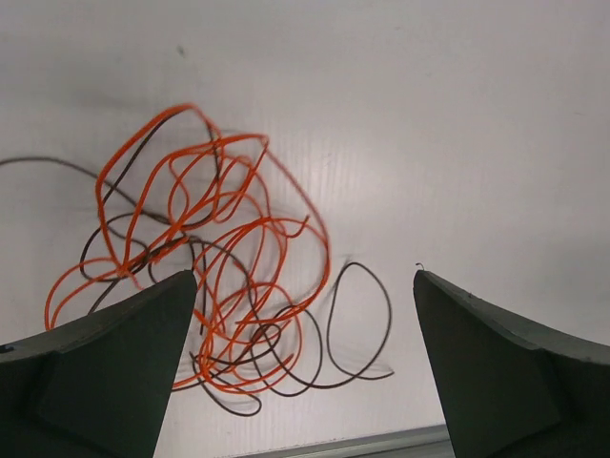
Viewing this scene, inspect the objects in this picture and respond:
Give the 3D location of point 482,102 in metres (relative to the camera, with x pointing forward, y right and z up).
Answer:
(0.264, 0.125, 0.094)

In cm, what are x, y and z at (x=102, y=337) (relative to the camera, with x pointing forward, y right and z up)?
(8.3, -4.6, -2.3)

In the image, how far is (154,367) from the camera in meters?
0.110

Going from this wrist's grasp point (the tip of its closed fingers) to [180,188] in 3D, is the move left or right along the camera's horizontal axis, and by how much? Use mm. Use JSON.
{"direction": "left", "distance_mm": 73}

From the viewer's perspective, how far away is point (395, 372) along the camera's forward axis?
0.975ft

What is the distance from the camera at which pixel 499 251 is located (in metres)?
0.298

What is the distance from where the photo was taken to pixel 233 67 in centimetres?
21.5

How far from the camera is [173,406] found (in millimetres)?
252

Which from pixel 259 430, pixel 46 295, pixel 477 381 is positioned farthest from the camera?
pixel 259 430

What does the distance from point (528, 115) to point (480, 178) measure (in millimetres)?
59

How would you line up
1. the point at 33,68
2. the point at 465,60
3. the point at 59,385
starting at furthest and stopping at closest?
1. the point at 465,60
2. the point at 33,68
3. the point at 59,385

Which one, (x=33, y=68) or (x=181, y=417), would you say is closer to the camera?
(x=33, y=68)

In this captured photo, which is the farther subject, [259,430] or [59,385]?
[259,430]

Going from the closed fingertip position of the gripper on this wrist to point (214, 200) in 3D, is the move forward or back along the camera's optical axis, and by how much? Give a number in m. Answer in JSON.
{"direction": "forward", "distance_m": 0.079}

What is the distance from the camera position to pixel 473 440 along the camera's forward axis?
0.317 feet

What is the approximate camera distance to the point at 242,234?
0.237 m

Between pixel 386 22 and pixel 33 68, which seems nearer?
pixel 33 68

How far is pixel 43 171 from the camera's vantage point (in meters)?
0.201

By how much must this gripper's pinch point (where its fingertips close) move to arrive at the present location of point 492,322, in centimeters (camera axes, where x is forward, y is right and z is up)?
(-5.8, 4.7, -0.4)

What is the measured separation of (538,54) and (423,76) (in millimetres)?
95

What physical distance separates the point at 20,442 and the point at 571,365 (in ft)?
0.308

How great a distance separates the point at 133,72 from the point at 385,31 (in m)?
0.153

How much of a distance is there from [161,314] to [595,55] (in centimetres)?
35.1

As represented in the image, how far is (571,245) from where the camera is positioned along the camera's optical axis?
31.8 cm

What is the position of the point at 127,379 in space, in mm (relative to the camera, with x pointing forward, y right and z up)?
(94, -46, -37)

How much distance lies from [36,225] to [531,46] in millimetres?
342

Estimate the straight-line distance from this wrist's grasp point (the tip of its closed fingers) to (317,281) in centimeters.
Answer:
11.2
